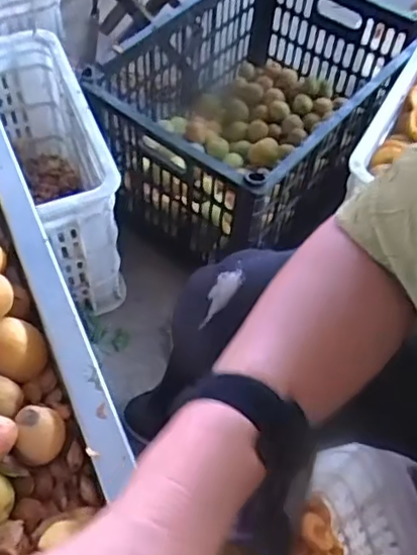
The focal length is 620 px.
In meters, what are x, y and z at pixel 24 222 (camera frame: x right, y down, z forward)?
(-0.149, -0.045, 0.499)

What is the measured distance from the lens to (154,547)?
24.5 centimetres

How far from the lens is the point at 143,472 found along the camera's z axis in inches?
10.91

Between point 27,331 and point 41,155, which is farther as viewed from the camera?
point 41,155

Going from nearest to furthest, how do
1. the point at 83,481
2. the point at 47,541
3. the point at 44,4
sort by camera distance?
the point at 47,541 < the point at 83,481 < the point at 44,4

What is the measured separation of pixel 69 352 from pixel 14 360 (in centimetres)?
4.6

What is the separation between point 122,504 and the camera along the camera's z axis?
0.265 metres

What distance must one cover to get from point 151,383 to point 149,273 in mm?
204

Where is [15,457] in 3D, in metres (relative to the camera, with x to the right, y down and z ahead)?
(-0.136, 0.127, 0.429)

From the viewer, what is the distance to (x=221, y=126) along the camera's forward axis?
3.908 ft

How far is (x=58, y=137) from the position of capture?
110.2 centimetres

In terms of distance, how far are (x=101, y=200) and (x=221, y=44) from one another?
572mm

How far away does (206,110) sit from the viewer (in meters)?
1.182

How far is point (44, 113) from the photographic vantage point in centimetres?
105.8

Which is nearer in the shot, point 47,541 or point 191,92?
point 47,541

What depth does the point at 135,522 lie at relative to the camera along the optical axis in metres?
0.255

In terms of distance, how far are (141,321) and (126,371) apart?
0.094m

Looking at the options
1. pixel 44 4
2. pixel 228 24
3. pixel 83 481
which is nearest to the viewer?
pixel 83 481

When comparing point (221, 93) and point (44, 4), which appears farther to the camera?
point (221, 93)

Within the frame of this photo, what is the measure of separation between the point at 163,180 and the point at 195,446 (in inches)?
30.66

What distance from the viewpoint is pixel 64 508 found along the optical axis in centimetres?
42.2

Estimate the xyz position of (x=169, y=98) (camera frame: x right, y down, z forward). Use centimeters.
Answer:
(-7.5, -33.9, 118.8)

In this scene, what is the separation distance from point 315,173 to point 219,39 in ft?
1.124
